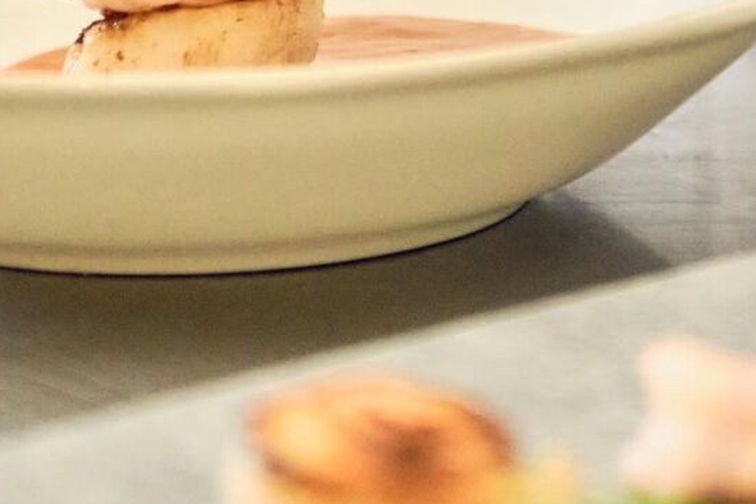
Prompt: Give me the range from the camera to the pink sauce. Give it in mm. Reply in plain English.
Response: About 811 millimeters.

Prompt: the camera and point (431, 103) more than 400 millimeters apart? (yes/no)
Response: yes

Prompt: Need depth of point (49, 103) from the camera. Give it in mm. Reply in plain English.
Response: 674 millimeters from the camera.

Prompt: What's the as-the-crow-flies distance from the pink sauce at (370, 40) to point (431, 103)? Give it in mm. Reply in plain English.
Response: Roughly 124 millimeters in a straight line.

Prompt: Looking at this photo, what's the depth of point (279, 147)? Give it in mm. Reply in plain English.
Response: I'd estimate 687 millimeters.

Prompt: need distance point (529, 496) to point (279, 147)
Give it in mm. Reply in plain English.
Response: Around 143 millimeters.

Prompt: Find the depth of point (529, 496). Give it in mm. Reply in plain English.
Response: It's 556 millimeters away.

